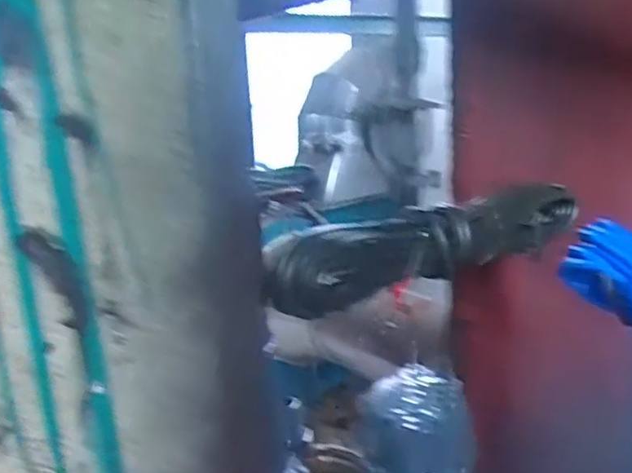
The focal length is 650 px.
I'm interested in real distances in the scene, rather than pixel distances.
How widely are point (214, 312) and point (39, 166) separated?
15.5cm

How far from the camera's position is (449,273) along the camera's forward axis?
0.608 metres

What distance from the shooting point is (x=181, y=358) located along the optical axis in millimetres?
438

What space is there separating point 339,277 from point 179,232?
17.4 centimetres

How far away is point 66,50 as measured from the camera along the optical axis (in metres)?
0.363

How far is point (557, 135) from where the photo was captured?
1.236 meters

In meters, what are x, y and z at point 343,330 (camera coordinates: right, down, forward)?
(0.111, 0.379, 2.617)

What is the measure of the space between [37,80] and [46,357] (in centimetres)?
16.1

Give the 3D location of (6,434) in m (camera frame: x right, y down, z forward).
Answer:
(-0.181, 0.116, 0.380)

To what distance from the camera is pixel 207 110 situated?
0.433 metres

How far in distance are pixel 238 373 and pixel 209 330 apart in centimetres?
4.4

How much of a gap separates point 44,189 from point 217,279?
0.135 m

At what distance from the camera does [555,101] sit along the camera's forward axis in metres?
1.240

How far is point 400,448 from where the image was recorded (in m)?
0.723

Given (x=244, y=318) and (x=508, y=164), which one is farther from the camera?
(x=508, y=164)

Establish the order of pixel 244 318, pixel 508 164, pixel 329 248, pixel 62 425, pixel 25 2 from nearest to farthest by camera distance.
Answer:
1. pixel 25 2
2. pixel 62 425
3. pixel 244 318
4. pixel 329 248
5. pixel 508 164

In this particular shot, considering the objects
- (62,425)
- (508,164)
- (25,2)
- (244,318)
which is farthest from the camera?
(508,164)

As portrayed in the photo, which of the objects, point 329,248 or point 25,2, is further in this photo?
point 329,248

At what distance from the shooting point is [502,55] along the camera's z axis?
1182mm

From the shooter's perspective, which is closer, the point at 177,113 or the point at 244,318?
the point at 177,113

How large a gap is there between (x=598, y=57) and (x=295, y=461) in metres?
0.927

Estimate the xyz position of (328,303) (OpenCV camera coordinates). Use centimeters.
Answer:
(1.0, 5.7, 55.6)

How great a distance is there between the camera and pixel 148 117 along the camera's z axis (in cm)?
39.8
